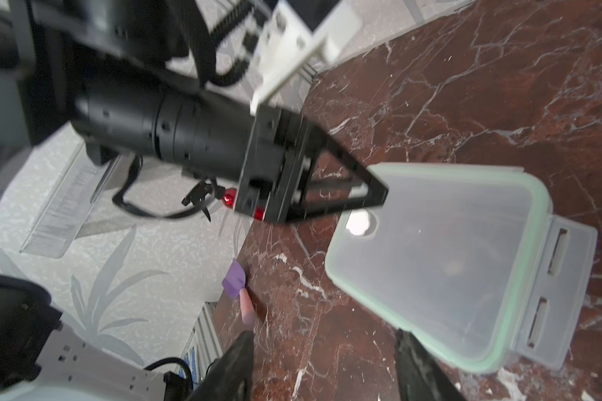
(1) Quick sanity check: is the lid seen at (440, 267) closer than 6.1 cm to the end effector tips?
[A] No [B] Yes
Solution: A
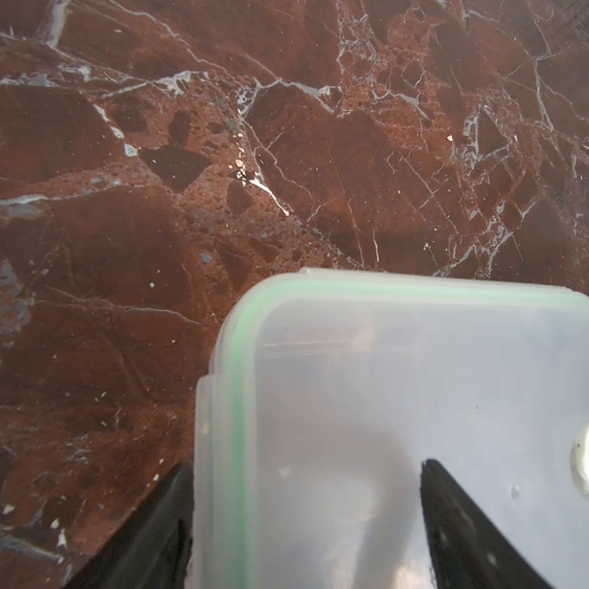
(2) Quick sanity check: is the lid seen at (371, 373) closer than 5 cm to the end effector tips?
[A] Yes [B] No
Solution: A
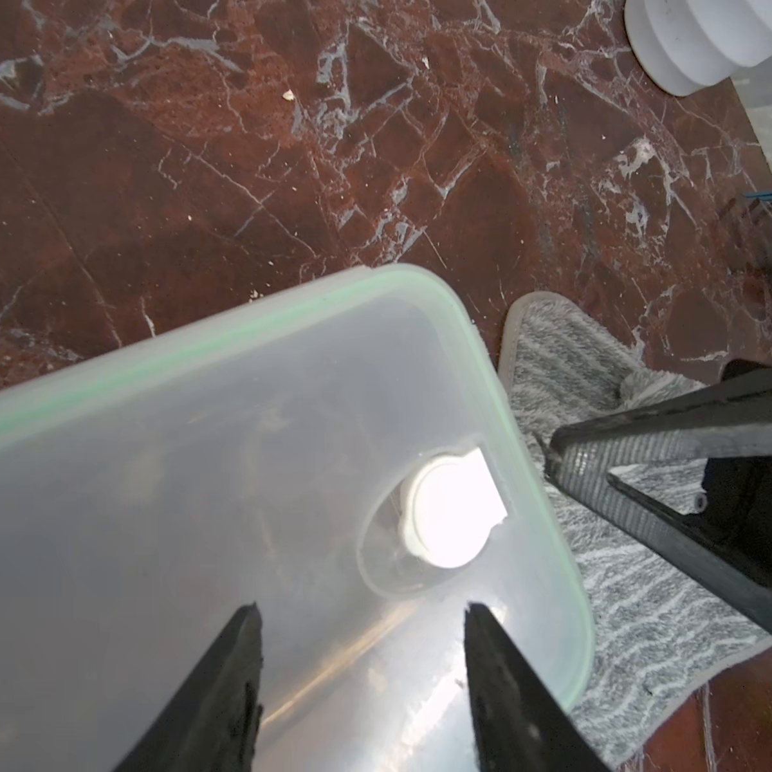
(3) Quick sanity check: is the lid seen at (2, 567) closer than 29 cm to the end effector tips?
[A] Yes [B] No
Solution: A
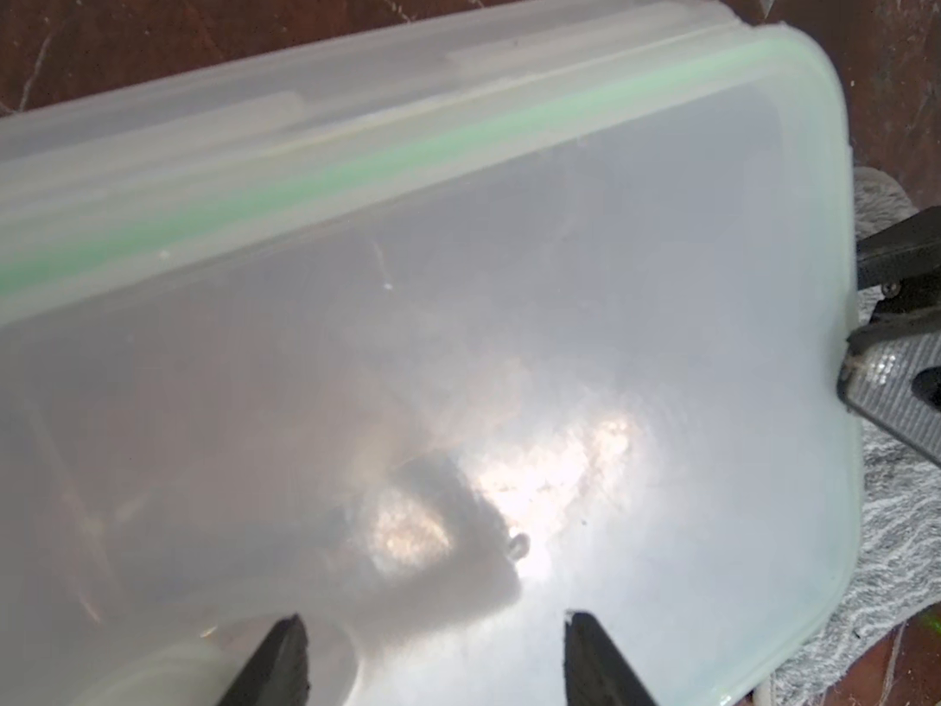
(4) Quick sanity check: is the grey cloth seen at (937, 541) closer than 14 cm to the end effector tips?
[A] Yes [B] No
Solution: B
